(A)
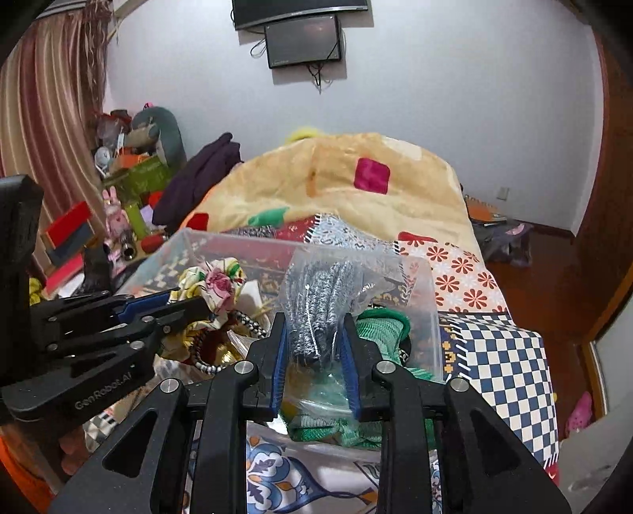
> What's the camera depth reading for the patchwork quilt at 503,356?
17.9cm or so.
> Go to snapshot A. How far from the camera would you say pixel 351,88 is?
Approximately 104.9cm.
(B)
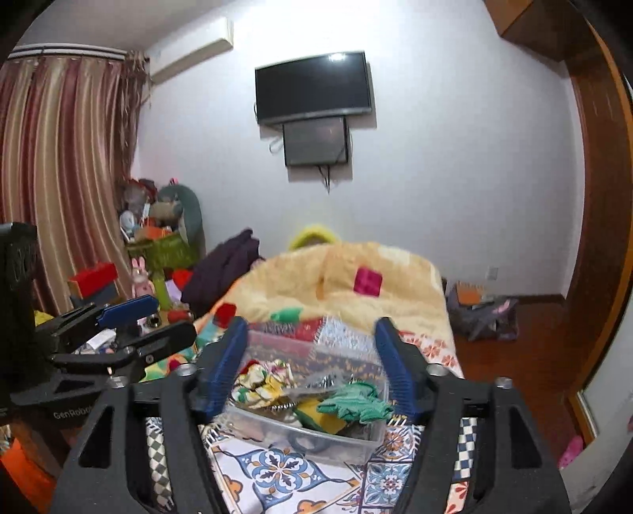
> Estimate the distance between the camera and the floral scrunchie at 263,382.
Its depth is about 29.6cm.
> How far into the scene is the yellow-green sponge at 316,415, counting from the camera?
That's 23.8cm.
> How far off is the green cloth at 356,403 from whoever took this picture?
I'd say 22.8cm.
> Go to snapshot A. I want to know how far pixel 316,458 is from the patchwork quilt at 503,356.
Somewhere around 20.3cm.
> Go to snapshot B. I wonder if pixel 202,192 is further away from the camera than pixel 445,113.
Yep
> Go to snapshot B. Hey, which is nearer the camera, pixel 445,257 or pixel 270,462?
pixel 270,462
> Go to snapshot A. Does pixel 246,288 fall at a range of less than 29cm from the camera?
Yep
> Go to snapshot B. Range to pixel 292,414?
It's roughly 28.3cm from the lens.
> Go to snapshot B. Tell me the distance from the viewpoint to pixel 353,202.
Roughly 147.8cm.
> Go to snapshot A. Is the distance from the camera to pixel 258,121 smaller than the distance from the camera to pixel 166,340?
Nope
